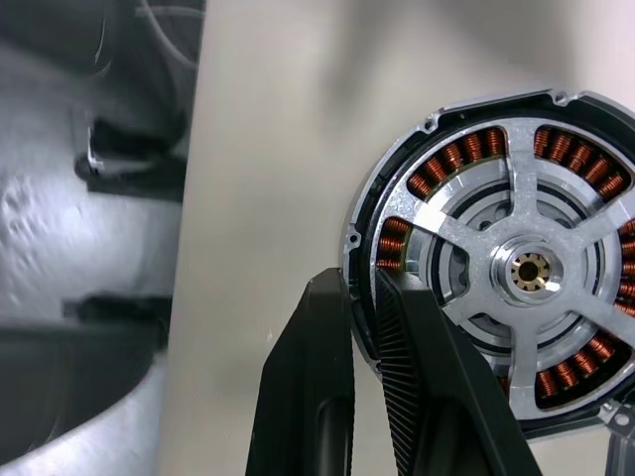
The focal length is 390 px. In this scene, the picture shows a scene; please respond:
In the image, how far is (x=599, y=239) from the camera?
10.9 cm

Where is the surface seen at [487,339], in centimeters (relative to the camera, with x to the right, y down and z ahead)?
(5.2, 3.0, 11.5)

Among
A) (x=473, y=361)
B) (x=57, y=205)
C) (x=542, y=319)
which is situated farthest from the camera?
(x=57, y=205)

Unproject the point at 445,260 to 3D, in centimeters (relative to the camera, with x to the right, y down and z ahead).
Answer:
(4.0, 0.7, 11.6)

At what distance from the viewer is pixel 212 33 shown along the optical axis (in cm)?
12.2

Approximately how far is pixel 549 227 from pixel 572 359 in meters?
0.041

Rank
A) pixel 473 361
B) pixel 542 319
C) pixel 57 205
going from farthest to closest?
pixel 57 205 > pixel 542 319 > pixel 473 361

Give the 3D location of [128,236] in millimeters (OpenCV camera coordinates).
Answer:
(-358, 0, 758)

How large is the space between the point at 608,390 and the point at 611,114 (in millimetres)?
80

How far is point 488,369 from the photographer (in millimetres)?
64

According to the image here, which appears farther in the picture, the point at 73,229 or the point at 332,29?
the point at 73,229

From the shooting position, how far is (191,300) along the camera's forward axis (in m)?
0.117

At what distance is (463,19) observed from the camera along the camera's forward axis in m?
0.137

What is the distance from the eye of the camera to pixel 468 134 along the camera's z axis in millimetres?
118

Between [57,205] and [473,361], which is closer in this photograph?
[473,361]

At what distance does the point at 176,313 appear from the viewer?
4.56 inches

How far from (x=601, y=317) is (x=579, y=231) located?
1.00 inches

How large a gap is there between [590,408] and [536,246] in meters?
0.051

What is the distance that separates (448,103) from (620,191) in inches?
2.22

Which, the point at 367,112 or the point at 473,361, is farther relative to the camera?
the point at 367,112

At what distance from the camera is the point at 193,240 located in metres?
0.119

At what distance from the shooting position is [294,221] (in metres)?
0.123

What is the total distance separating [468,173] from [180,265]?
9.1 cm
